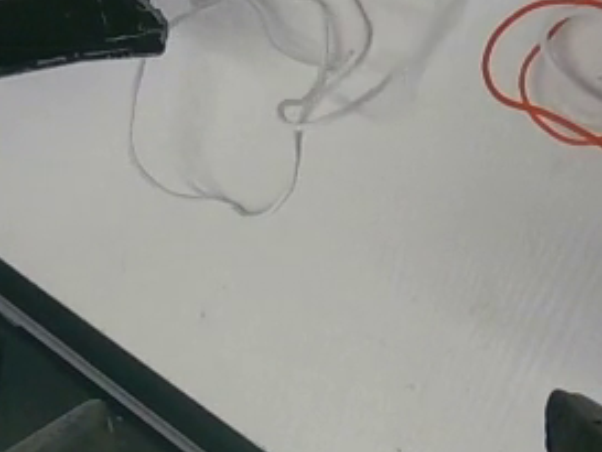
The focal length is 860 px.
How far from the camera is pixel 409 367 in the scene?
33.5cm

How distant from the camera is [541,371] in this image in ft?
0.986

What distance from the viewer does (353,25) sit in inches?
13.17

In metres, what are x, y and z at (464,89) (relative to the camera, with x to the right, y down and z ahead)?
(0.058, -0.048, 0.309)

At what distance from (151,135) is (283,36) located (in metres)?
0.090

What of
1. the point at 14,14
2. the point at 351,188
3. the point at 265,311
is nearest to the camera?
the point at 14,14

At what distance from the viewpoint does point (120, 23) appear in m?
0.275

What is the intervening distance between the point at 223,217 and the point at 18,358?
18.5cm

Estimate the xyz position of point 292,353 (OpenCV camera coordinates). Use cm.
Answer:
(-0.4, 5.6, 37.2)

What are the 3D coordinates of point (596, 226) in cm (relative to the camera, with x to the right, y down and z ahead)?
(9.8, 0.0, 28.3)

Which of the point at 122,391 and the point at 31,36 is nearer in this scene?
the point at 31,36

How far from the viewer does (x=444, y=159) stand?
0.316 m

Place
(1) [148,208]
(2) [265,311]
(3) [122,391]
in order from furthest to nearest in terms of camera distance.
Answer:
(3) [122,391] > (1) [148,208] > (2) [265,311]

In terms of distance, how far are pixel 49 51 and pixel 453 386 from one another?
0.184m

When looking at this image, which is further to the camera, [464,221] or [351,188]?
[351,188]

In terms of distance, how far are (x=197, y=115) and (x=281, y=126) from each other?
0.156 ft

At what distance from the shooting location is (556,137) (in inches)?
11.14

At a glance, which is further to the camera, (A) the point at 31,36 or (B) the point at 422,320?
(B) the point at 422,320

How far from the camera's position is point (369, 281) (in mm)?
343

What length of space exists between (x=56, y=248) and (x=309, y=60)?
19.4 cm

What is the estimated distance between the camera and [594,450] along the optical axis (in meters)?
0.119

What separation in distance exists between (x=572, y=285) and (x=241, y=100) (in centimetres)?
16.2

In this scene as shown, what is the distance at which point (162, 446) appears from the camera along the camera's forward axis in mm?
431
